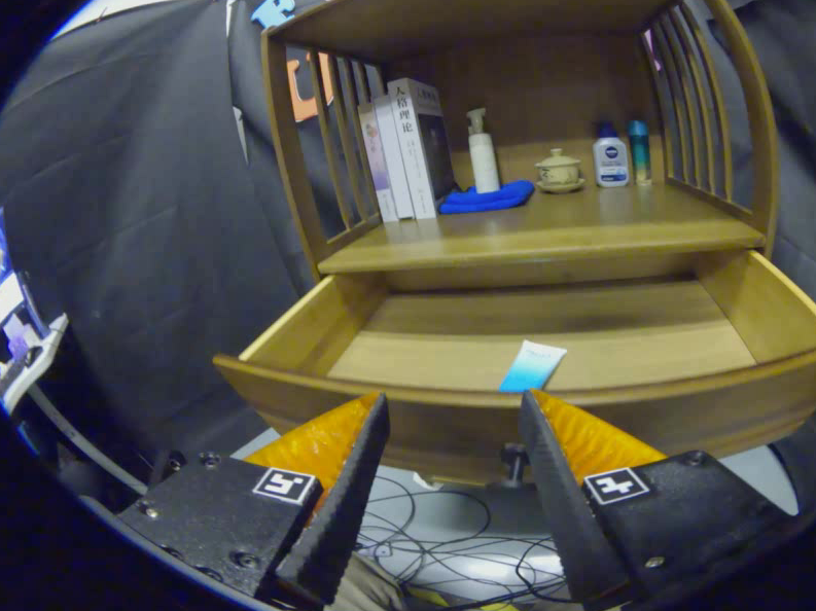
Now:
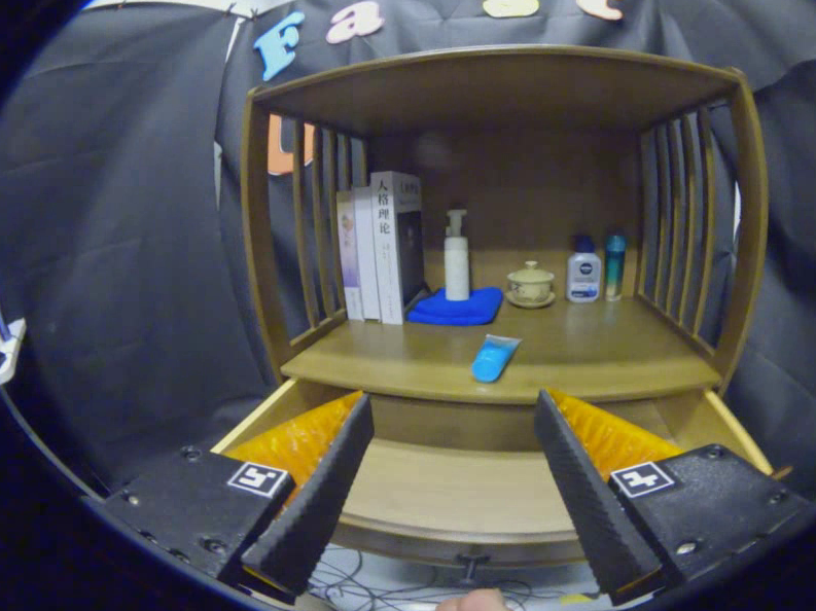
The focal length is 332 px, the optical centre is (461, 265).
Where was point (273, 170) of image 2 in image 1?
[298, 115]
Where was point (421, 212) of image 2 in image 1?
[442, 118]
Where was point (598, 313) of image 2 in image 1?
[631, 195]
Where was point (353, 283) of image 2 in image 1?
[384, 185]
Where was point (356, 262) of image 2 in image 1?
[384, 165]
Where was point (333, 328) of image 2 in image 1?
[369, 230]
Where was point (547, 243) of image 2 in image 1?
[570, 135]
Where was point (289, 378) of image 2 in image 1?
[327, 274]
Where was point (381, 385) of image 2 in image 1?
[419, 260]
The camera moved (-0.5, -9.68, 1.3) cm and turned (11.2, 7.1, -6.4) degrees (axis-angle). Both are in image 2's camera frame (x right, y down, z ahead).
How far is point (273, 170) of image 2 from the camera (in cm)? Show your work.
Match in image 1: (298, 115)
Lens distortion: too large to triangulate
Depth ≈ 90.8 cm
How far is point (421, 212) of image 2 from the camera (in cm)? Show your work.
Match in image 1: (442, 118)
Lens distortion: too large to triangulate
Depth ≈ 63.7 cm
